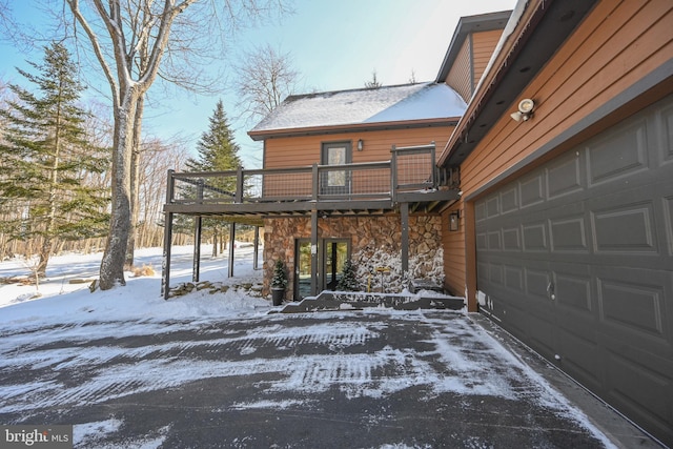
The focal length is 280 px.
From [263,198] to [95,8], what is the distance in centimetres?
758

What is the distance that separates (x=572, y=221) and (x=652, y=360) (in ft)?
3.49

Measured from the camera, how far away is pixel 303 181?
26.5 ft

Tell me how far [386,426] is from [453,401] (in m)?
0.61

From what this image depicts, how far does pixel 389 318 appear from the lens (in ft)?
15.3

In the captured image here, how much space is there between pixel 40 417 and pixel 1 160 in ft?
45.2

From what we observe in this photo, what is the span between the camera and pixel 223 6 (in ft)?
29.9

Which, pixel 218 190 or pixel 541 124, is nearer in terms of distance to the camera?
pixel 541 124

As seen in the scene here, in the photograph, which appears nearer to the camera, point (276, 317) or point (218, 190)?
point (276, 317)

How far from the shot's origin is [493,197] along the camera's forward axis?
161 inches

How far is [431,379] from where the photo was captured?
2.47m

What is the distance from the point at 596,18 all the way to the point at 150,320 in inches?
276

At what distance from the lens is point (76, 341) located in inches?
163

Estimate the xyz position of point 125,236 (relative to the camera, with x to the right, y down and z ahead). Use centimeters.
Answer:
(-580, 32, 777)

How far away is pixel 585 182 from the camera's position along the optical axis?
2.16 meters

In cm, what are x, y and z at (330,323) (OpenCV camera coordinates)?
(-9, 157, 448)

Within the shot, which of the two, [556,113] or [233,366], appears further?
[233,366]

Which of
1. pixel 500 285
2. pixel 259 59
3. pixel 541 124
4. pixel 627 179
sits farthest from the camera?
pixel 259 59

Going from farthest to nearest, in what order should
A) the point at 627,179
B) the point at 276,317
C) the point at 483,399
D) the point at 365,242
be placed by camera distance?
the point at 365,242, the point at 276,317, the point at 483,399, the point at 627,179

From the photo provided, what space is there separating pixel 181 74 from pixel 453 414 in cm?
1299

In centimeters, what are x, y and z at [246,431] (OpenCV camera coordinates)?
(-58, 135, 184)

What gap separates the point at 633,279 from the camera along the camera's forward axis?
1727 millimetres

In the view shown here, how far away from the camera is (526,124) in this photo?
2.95 metres
